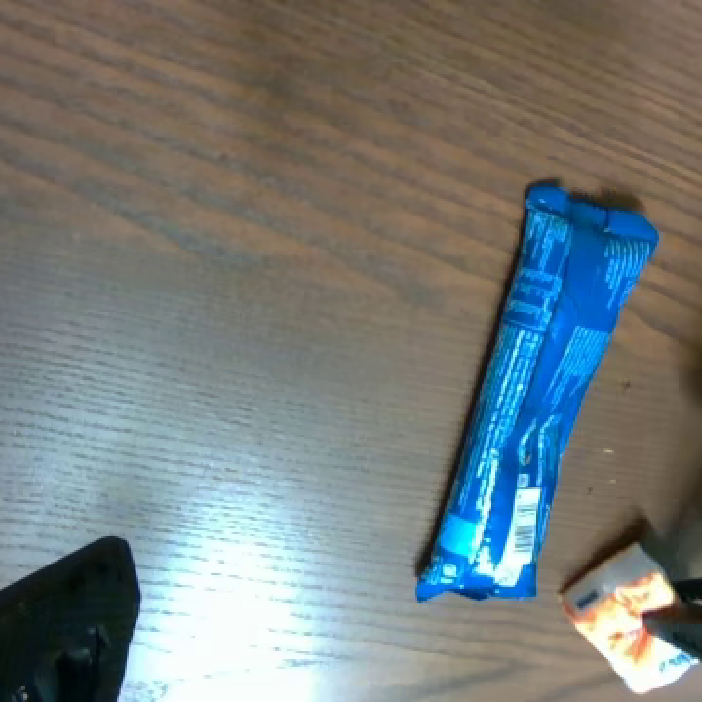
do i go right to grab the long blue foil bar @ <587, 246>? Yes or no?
yes
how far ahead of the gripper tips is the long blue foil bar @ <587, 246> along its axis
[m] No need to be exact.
0.19 m
